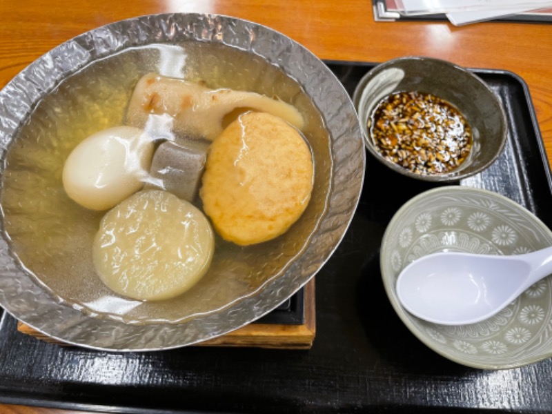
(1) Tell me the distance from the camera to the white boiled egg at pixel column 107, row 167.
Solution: 34.2 centimeters
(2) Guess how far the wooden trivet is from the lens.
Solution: 32.3 centimeters
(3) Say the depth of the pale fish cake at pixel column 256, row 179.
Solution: 32.5 centimeters
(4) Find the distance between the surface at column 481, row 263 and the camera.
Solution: 38.0 centimeters
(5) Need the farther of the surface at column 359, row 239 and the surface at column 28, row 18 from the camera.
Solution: the surface at column 28, row 18
